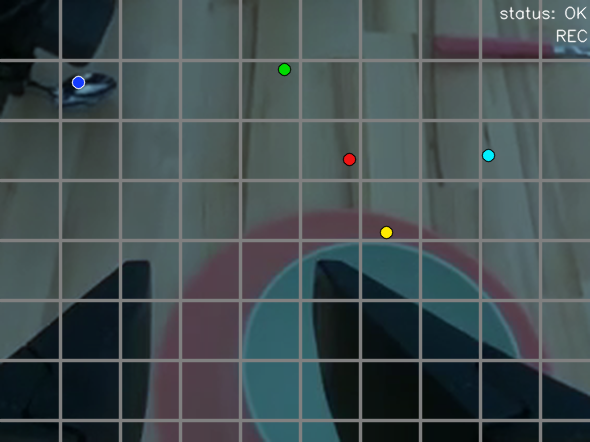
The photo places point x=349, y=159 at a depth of 53.8 cm.
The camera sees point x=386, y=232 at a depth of 49.9 cm.
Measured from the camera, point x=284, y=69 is 57.5 cm away.
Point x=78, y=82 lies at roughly 52.9 cm from the camera.
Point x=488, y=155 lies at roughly 54.9 cm from the camera.
